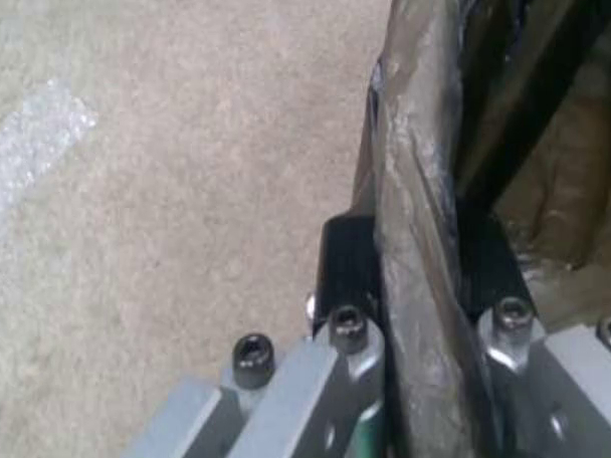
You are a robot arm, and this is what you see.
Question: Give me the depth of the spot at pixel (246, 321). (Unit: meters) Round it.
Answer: 0.32 meters

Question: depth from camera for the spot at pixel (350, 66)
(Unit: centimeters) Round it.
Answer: 35 centimeters

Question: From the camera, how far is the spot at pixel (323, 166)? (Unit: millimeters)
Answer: 334 millimeters

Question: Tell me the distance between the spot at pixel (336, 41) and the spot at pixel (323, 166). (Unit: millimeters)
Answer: 71 millimeters

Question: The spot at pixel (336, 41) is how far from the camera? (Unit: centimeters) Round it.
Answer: 35 centimeters

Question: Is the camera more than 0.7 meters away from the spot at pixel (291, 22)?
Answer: no

